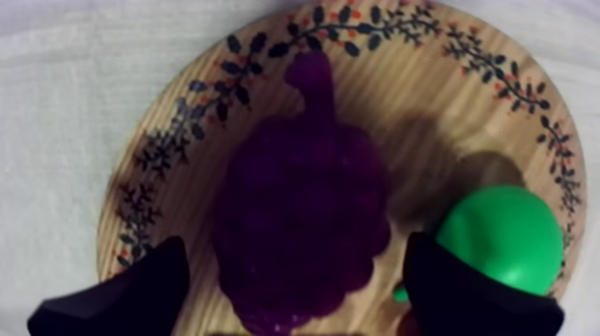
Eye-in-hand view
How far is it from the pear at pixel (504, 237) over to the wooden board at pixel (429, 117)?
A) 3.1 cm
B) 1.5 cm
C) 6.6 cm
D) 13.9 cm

C)

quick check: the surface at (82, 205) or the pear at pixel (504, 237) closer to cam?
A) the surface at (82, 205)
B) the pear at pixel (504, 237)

B)

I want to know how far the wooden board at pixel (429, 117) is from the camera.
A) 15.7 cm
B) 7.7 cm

A)

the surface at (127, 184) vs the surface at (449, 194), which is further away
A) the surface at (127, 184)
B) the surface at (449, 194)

B)

